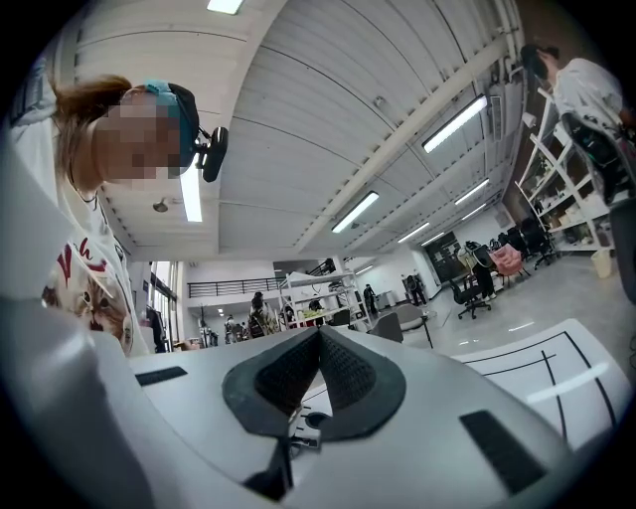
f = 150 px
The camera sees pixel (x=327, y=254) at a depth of 4.66 metres.
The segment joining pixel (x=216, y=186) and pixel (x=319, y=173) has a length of 1.46 metres.
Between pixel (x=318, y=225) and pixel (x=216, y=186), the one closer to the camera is pixel (x=216, y=186).
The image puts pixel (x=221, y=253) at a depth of 3.03 metres.
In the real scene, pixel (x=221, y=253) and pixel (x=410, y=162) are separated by 4.33 metres, point to point.
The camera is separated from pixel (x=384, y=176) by 2.51 metres.
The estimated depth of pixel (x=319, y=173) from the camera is 2.13 metres.
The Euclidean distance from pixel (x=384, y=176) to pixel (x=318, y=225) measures 1.65 metres.
